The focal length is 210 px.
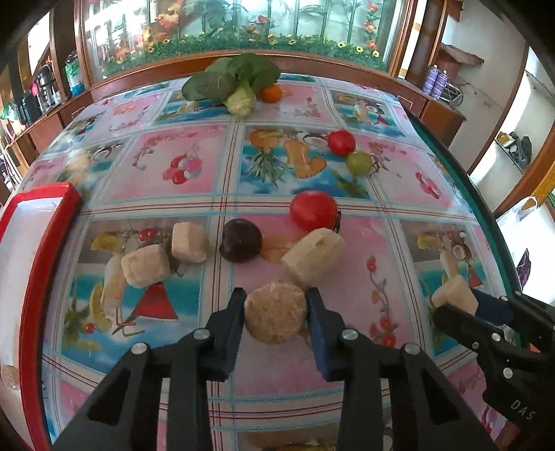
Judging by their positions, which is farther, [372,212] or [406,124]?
[406,124]

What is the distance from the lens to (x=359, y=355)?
0.209 ft

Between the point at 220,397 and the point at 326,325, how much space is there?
0.245ft

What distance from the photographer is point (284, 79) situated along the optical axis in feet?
1.04

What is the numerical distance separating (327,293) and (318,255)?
3.2cm

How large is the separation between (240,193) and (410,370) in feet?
0.54

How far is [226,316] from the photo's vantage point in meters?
0.09

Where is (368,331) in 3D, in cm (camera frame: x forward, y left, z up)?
(12.0, -6.1, -6.1)

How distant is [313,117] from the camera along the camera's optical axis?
26.7cm

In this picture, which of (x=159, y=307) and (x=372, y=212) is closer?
(x=159, y=307)

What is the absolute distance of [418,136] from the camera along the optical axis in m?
0.30

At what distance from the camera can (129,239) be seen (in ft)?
0.46

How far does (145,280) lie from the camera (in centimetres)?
11.2

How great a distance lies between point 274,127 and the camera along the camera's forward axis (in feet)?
0.78

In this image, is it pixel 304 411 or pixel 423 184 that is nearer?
pixel 304 411

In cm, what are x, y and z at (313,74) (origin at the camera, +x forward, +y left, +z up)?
(85.3, -20.3, 85.6)

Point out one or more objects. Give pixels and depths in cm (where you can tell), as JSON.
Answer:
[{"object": "orange", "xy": [271, 94], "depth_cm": 26.8}, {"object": "green fruit", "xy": [358, 161], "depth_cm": 18.8}, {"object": "dark purple fruit", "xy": [241, 239], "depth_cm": 12.6}, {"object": "leafy green vegetable", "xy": [233, 82], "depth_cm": 21.6}, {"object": "red-rimmed tray", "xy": [33, 277]}, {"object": "red tomato", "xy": [313, 210], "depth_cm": 14.0}]

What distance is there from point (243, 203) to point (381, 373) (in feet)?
0.48
